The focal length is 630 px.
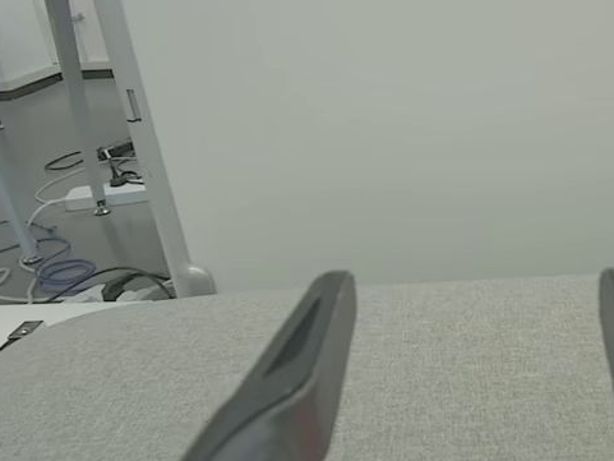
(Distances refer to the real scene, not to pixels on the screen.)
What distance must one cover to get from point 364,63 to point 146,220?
1094mm

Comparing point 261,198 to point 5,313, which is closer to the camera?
point 261,198

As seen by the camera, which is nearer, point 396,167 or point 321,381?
point 321,381

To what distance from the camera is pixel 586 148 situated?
60.7 cm

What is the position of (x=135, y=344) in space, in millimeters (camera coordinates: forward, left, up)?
(453, 112, -77)

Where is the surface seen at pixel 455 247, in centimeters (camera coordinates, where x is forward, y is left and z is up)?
(69.9, -16.8, -1.8)

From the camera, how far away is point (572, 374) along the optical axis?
32.3 cm

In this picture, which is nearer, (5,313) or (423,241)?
(423,241)

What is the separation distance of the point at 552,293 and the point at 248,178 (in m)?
0.403

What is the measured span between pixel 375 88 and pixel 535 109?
164 millimetres

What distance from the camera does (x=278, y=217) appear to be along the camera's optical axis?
74.1cm

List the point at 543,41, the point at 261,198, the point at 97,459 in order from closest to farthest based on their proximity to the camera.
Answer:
1. the point at 97,459
2. the point at 543,41
3. the point at 261,198

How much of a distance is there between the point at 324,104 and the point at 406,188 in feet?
0.406

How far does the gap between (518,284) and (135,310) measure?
29.2cm

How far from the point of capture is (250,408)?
0.080 metres

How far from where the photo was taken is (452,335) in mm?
383

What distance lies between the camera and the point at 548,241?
2.182ft

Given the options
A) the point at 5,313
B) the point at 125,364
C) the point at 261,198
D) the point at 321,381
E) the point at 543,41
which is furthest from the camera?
the point at 5,313

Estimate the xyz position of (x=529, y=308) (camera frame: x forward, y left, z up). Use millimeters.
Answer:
(400, -148, -52)

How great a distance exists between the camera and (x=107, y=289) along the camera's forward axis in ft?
4.079

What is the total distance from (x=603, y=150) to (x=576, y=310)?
0.289 metres

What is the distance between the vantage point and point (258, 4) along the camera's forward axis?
25.03 inches

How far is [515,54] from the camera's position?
587mm
